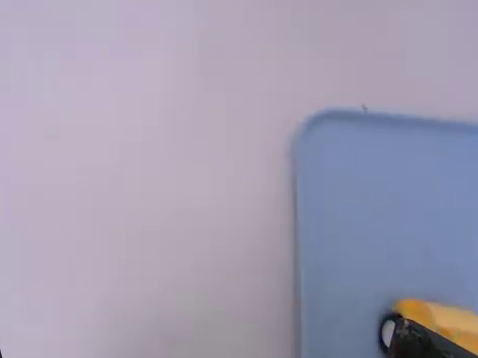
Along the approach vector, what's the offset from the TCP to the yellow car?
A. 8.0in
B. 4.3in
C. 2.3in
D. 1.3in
B
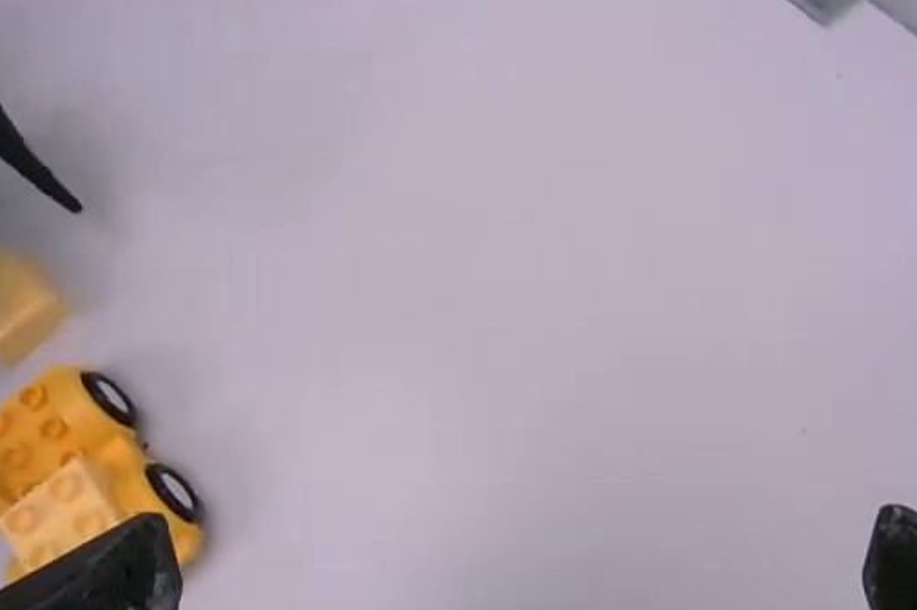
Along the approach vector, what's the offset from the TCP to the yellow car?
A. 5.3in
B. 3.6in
A
